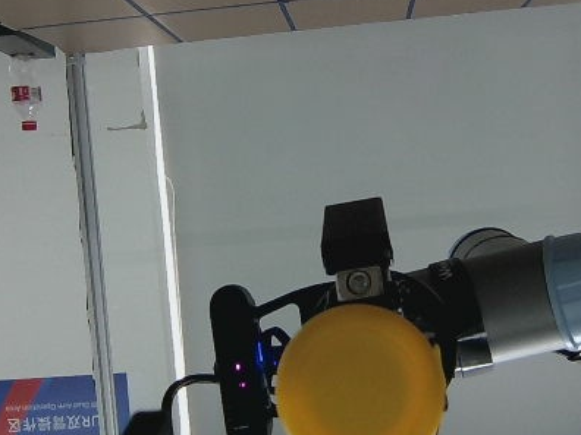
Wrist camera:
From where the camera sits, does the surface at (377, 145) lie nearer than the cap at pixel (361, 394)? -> no
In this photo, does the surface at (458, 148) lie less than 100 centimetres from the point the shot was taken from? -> no
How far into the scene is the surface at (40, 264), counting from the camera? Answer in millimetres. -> approximately 2605 millimetres
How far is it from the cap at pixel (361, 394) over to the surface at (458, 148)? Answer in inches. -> approximately 91.7 inches
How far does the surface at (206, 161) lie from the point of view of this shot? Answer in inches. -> approximately 101.5 inches
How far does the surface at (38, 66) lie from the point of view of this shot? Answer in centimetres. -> approximately 148.9 centimetres
